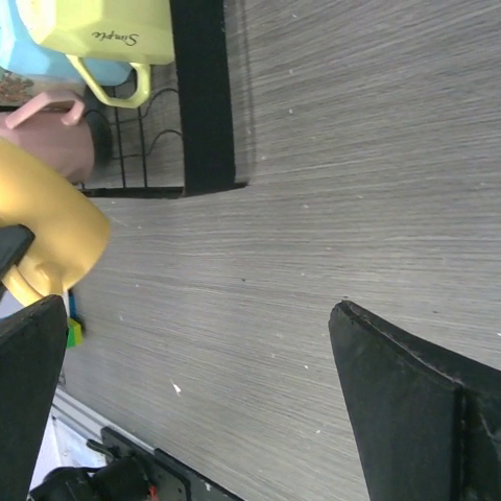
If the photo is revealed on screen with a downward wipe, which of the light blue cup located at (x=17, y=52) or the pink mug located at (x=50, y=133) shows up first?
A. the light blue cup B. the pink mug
A.
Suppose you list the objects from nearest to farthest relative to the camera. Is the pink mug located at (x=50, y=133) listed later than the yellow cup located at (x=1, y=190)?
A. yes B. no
A.
